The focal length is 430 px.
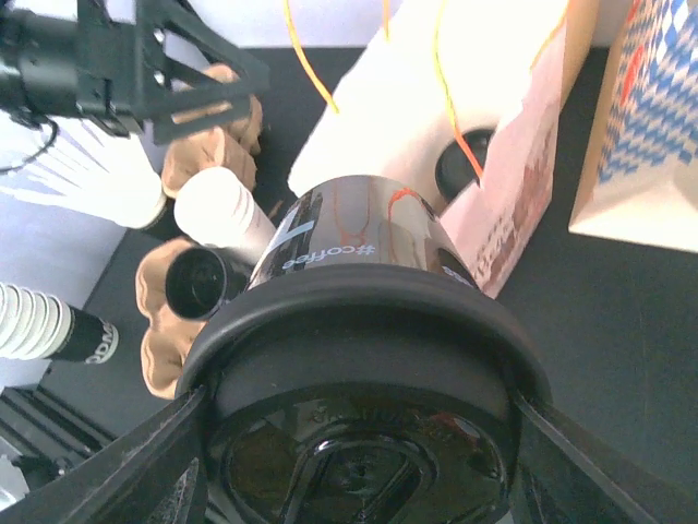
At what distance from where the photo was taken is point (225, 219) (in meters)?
0.491

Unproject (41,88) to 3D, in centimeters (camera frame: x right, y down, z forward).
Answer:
(-17.3, -10.0, 24.1)

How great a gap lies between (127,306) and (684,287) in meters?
0.739

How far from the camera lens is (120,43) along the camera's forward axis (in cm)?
22.4

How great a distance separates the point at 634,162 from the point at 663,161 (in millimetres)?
35

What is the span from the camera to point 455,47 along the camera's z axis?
1.282 feet

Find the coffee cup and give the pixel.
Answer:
(360, 326)

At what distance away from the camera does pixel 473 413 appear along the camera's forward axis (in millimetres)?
79

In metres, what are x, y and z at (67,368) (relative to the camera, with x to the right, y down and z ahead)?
(-0.444, 0.168, 0.676)

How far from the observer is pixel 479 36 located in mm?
366

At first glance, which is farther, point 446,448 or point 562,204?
point 562,204

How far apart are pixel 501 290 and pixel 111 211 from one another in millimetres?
519

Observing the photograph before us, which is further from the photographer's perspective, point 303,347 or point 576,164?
point 576,164

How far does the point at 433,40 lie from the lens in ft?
1.248

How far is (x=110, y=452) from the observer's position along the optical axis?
6.4 centimetres

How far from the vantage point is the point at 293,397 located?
0.254 ft

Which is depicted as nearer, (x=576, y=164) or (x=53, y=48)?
(x=53, y=48)

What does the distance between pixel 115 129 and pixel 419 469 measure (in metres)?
0.270
